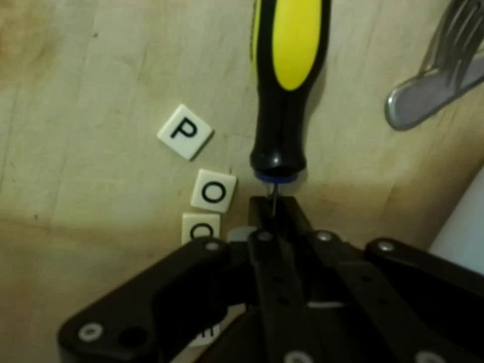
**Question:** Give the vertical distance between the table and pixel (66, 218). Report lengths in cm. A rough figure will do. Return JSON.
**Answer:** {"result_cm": 0}

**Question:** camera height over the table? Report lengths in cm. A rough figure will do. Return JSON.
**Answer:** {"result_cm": 17}

